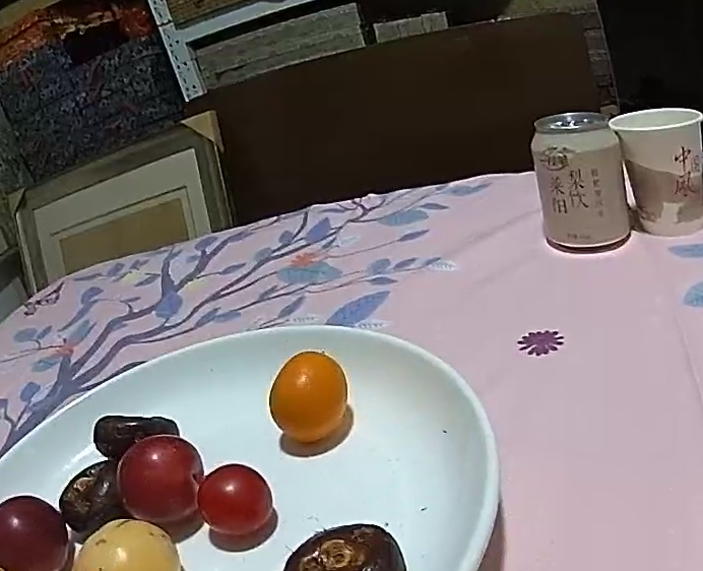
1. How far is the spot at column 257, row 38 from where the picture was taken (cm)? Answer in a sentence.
It's roughly 136.3 centimetres from the lens.
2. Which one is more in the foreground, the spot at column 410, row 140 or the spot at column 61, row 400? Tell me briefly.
Closer: the spot at column 61, row 400
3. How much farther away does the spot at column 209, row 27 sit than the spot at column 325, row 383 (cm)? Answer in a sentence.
The gap is 107.0 centimetres.
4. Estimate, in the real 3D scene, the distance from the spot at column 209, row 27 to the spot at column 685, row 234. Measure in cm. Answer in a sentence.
The distance is about 121.9 centimetres.
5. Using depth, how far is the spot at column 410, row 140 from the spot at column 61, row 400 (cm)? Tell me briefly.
Around 103.4 centimetres, point to point.
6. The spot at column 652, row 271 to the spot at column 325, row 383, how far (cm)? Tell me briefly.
Straight line: 23.8 centimetres.
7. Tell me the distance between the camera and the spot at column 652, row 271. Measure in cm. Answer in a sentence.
It's roughly 37.7 centimetres from the lens.
